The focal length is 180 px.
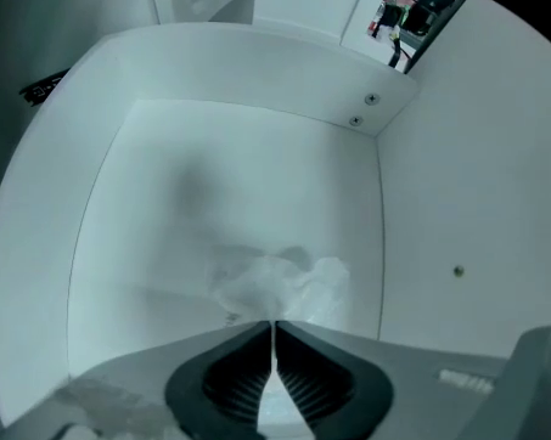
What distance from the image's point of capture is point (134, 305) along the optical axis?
0.380 feet

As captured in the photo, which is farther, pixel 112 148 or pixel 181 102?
pixel 181 102

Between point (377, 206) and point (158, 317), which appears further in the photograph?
point (377, 206)

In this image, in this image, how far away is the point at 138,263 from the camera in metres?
0.124

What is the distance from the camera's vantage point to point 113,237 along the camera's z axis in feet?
0.407

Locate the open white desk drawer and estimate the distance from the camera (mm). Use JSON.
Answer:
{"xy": [237, 72], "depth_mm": 139}

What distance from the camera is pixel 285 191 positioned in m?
0.156

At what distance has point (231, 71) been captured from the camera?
0.138m

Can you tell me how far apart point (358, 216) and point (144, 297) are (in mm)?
197

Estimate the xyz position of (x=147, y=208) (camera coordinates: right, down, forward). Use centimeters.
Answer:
(-10.7, -1.0, 13.5)

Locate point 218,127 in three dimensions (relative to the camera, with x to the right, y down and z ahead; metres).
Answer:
(-0.054, -0.090, 0.161)

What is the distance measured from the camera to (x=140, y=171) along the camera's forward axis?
0.140 meters

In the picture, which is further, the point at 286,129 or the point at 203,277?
the point at 286,129

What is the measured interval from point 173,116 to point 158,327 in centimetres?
19.5

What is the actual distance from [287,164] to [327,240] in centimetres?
7.6

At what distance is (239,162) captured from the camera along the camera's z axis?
0.512ft

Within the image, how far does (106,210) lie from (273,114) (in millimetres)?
183

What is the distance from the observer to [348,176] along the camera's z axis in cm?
17.1
